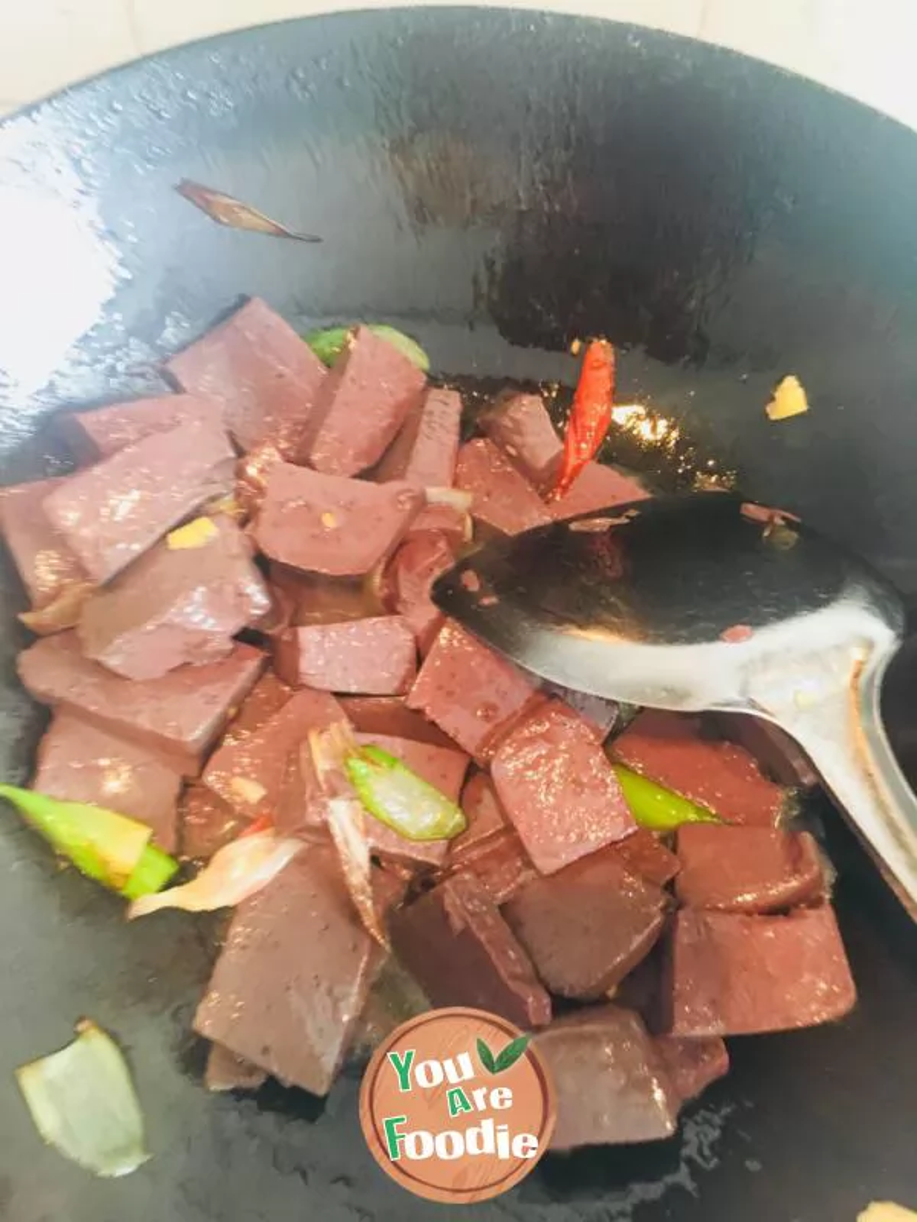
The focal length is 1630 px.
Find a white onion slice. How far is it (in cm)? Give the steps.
Position in the image: (226, 876)
Edges: (132, 920), (301, 840)
Span in pixels = sqrt((301 - 132)**2 + (920 - 840)**2) = 187 px
Actual span ~ 3.8 cm
Distance from the camera = focal length * actual span / span in pixels = 1630 * 3.8 / 187 = 33.1 cm
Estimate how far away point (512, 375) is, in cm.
38.1
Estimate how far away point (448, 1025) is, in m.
0.32
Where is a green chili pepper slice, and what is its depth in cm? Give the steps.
Position in the image: (341, 336)
Edges: (303, 338), (422, 349)
Span in pixels = sqrt((422 - 303)**2 + (349 - 338)**2) = 120 px
Actual span ~ 2.8 cm
Distance from the camera = focal length * actual span / span in pixels = 1630 * 2.8 / 120 = 38.0 cm
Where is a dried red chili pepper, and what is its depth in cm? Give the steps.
Position in the image: (587, 413)
Edges: (557, 500), (607, 341)
Span in pixels = sqrt((607 - 557)**2 + (500 - 341)**2) = 167 px
Actual span ~ 3.8 cm
Distance from the camera = focal length * actual span / span in pixels = 1630 * 3.8 / 167 = 37.1 cm
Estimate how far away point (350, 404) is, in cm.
36.0
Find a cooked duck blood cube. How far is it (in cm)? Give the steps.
Position in the image: (292, 975)
Edges: (274, 1076), (320, 850)
Span in pixels = sqrt((320 - 274)**2 + (1076 - 850)**2) = 231 px
Actual span ~ 4.4 cm
Distance from the camera = focal length * actual span / span in pixels = 1630 * 4.4 / 231 = 31.0 cm
